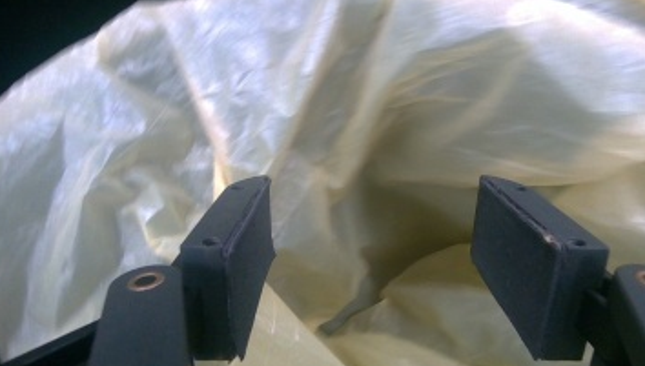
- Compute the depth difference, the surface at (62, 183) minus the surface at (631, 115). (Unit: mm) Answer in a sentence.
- The range offset of the surface at (62, 183) beyond the surface at (631, 115) is 22 millimetres.
